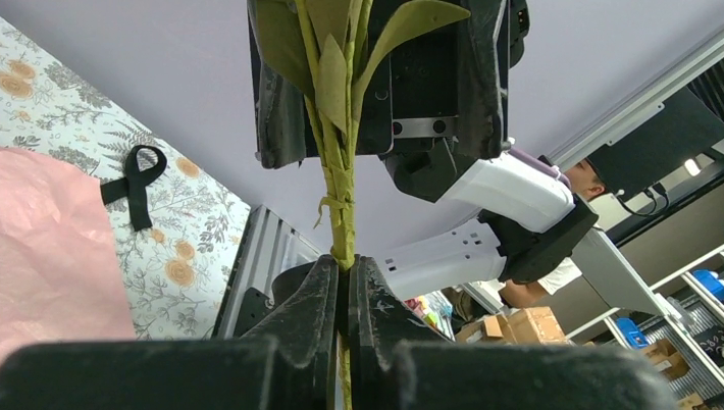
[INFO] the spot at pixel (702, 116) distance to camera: 794 mm.
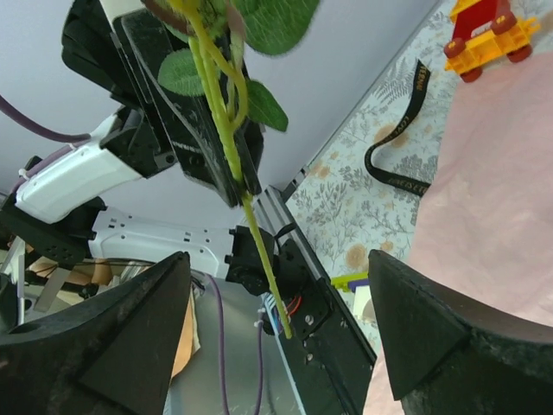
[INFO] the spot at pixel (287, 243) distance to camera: 706 mm.
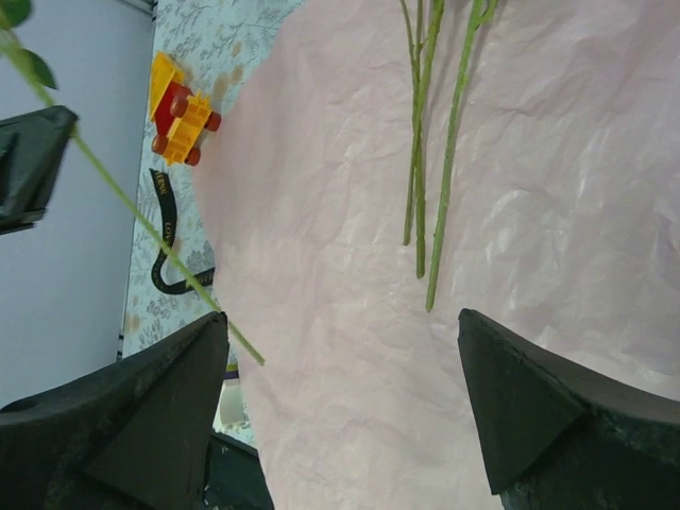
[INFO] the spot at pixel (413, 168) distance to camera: 393 mm.
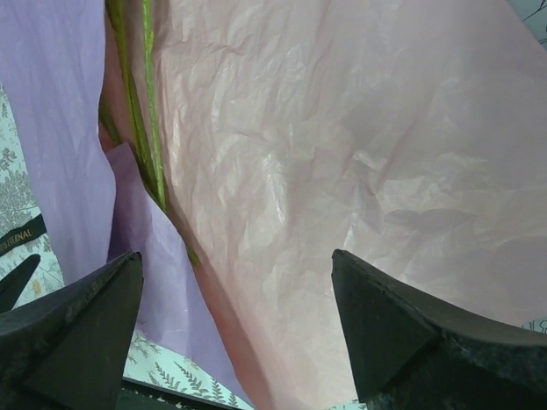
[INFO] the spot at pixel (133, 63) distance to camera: 305 mm.
